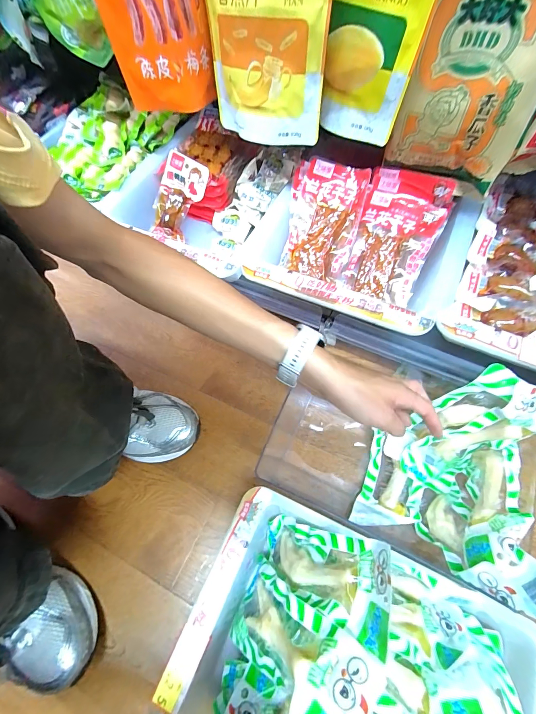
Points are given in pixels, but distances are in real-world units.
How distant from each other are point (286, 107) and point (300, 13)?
0.073 metres

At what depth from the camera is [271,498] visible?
1.282ft

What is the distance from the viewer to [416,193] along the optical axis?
1.326 feet

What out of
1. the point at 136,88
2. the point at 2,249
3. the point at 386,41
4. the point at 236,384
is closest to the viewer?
the point at 2,249

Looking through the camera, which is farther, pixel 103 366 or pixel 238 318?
pixel 103 366

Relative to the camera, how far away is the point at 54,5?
0.443 m

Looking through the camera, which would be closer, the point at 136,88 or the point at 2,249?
the point at 2,249

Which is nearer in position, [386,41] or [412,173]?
[386,41]

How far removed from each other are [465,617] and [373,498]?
14.8 centimetres

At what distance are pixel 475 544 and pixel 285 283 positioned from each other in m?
0.360

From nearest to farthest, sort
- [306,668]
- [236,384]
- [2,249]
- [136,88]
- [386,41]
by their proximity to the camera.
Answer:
[2,249] < [306,668] < [386,41] < [136,88] < [236,384]

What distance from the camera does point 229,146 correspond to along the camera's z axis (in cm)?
54.2

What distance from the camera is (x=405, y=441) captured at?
1.429 ft

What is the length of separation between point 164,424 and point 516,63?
0.549 metres

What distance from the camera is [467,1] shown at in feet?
0.936

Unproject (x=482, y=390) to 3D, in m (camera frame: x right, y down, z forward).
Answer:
(0.238, 0.037, 0.348)

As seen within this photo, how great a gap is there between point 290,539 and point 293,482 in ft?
0.276

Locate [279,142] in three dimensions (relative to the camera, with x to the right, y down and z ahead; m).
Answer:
(0.014, -0.263, 0.382)

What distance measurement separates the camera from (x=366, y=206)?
427 millimetres

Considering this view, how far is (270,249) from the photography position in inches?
19.82

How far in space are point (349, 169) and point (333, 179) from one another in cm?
2.1

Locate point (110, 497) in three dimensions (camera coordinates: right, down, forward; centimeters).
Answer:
(-23.4, 20.9, 46.6)

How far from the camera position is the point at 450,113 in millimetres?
331
